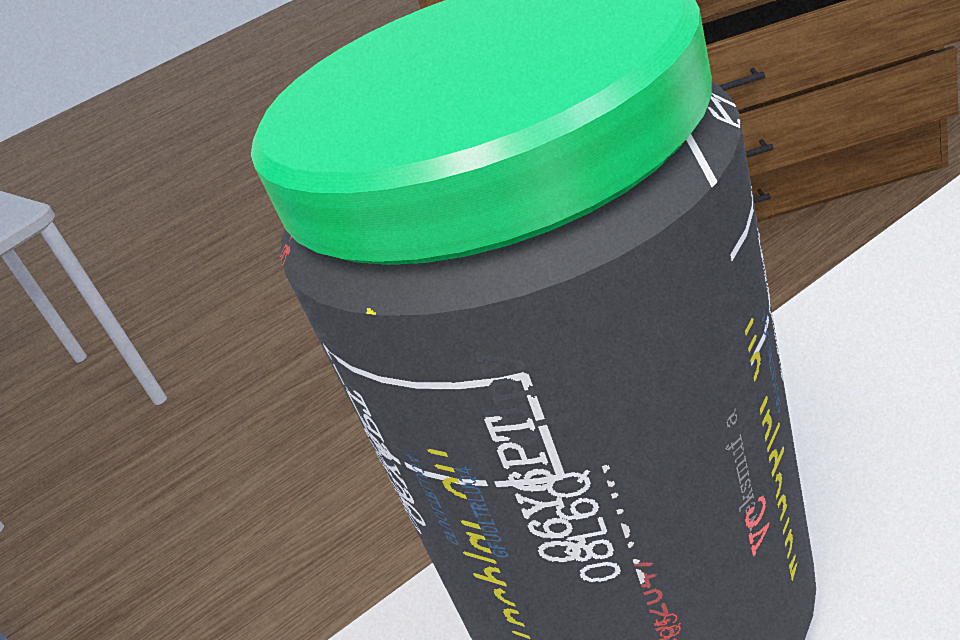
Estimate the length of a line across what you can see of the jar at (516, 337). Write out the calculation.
Physical size: about 7.2 cm
Edge pixels: (333, 368), (769, 296)
Size in pixels = sqrt((769 - 333)^2 + (368 - 296)^2) = 442 px
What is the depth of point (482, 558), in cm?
16.3
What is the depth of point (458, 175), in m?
0.119
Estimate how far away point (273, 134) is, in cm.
14.5
